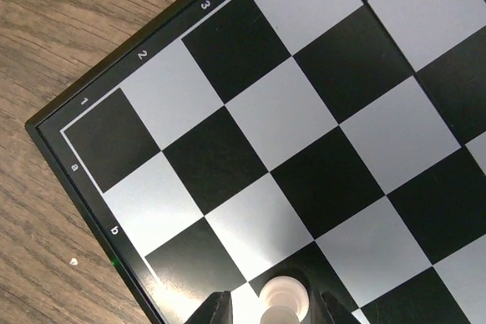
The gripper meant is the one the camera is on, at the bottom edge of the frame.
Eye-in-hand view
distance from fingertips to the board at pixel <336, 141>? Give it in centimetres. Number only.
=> 6.5
